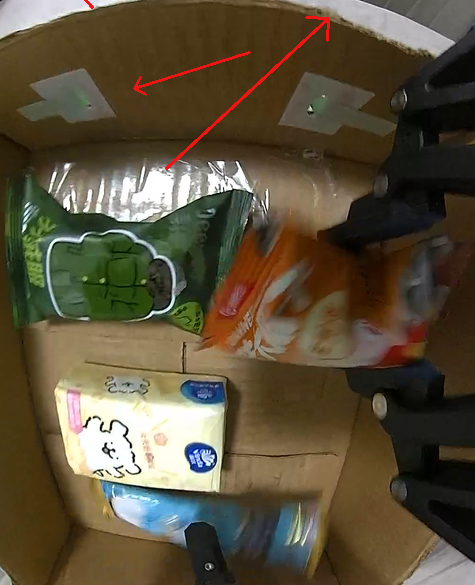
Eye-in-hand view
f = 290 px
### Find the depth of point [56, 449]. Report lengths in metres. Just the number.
0.159

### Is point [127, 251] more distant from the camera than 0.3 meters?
no

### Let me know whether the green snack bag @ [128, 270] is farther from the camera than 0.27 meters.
no

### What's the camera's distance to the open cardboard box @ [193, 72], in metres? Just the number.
0.093

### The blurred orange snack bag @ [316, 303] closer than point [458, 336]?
yes

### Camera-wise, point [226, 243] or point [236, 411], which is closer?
point [226, 243]

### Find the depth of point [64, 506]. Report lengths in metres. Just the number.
0.160

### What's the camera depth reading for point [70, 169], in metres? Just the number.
0.151

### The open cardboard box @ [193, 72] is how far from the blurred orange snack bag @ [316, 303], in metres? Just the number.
0.102

